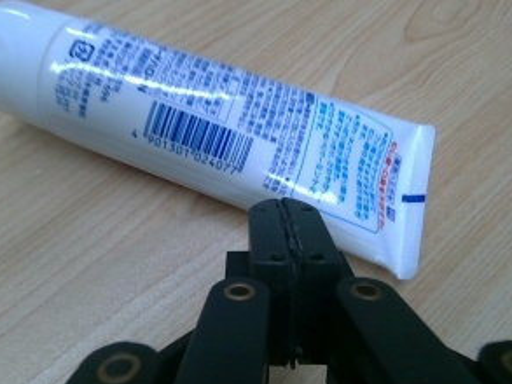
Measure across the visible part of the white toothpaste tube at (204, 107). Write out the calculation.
Actual size: about 4.0 cm
Edge pixels: (181, 184), (218, 64)
Size in the image = sqrt((218 - 181)^2 + (184 - 64)^2) = 126 px
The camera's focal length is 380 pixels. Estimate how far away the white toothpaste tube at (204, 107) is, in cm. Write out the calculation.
Depth = focal length * actual size / size in the image = 380 * 4.0 / 126 = 12.1 cm
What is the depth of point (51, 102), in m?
0.11
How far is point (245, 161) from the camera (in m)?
0.12
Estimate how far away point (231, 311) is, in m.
0.07
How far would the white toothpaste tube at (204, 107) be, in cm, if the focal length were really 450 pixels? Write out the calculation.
Depth = focal length * actual size / size in the image = 450 * 4.0 / 126 = 14.3 cm
